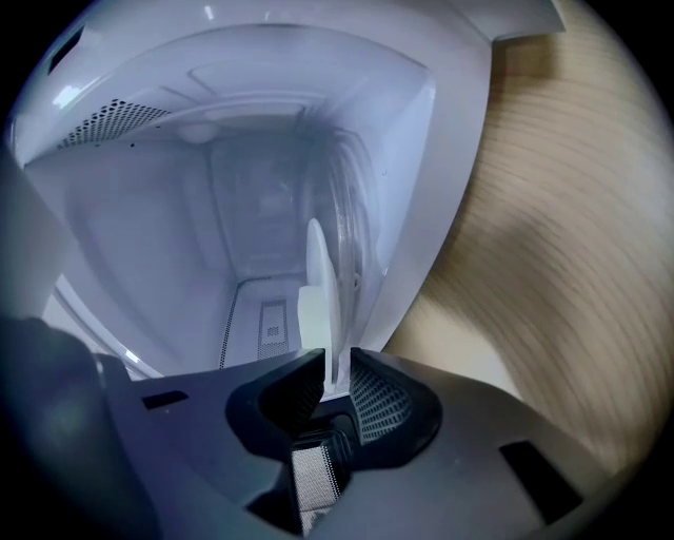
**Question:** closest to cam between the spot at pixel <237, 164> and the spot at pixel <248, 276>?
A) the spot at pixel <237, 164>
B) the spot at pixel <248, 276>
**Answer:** A

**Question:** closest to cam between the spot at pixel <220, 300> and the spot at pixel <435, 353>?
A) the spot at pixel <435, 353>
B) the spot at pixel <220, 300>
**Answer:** A

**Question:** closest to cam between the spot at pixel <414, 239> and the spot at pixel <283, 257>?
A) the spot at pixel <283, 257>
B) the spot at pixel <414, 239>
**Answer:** B

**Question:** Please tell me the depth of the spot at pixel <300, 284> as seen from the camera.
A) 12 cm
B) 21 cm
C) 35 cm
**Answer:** C

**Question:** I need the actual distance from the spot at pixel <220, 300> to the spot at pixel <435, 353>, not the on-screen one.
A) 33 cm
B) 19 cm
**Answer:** A

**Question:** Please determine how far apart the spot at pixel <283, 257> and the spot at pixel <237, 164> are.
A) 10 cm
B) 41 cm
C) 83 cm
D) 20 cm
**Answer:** D

